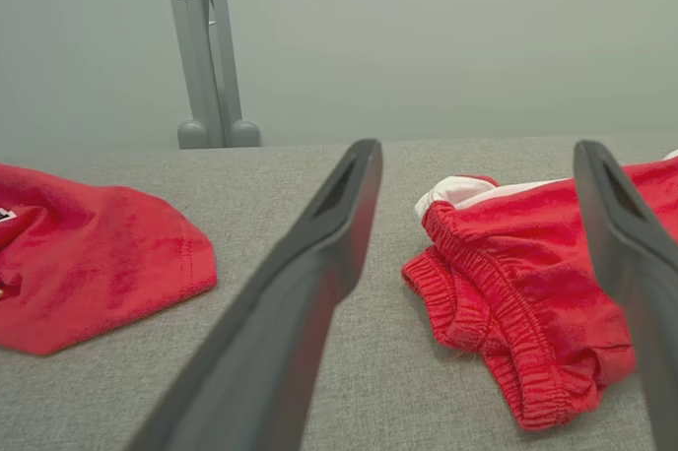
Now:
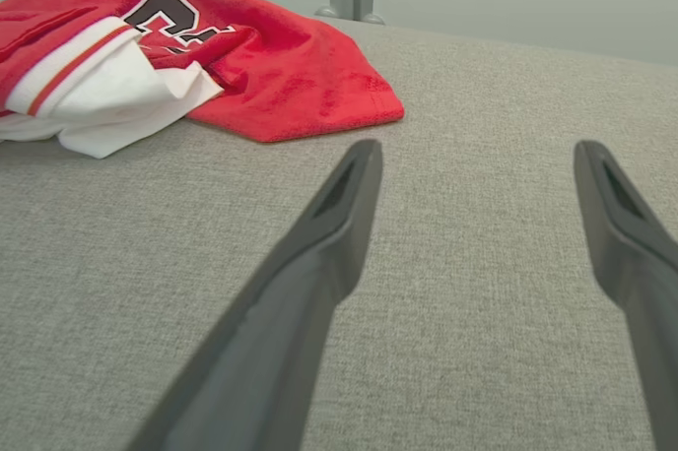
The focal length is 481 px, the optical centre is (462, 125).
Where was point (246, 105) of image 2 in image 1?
[20, 313]
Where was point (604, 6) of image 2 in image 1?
[477, 78]
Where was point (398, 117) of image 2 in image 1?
[210, 286]
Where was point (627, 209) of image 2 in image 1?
on the gripper
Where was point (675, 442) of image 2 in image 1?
on the gripper
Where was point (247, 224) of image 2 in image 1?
out of view
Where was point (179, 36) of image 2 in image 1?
out of view
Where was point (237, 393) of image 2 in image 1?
on the gripper
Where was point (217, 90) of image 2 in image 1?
out of view
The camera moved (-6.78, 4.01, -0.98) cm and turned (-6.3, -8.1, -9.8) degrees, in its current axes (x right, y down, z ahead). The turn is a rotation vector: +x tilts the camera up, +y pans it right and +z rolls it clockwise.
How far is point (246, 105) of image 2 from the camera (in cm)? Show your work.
Match in image 1: (20, 313)
Lens distortion: too large to triangulate
Depth by eye ~ 25.4 cm
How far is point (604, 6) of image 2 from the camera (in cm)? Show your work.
Match in image 1: (477, 78)
Lens distortion: small
Corrected for the turn = (477, 78) rotated by (6.3, 8.1, 9.8) degrees = (559, 32)
Parallax in x = 559 - 604 = -45 px
Pixels from centre = 559 - 462 = 97 px
Depth = (focal length * move right - pixels from centre * move ahead) / parallax = (481 * (-6.78) - 97 * (-0.98)) / (-45) = (-3261.18 - (-95.06)) / (-45) = -3166.12 / (-45) = 70.4 cm
